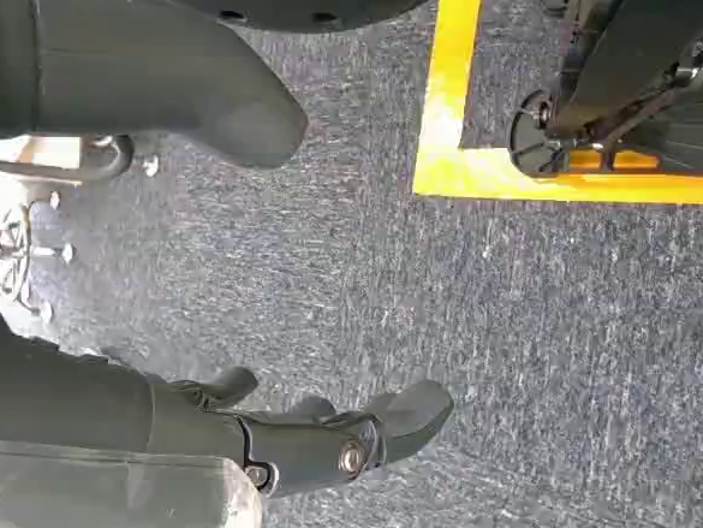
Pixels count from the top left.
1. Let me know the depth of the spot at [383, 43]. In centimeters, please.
81.6 cm
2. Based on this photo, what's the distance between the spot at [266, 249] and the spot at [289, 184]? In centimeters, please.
12.7 cm
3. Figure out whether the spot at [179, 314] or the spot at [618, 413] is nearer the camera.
The spot at [618, 413]
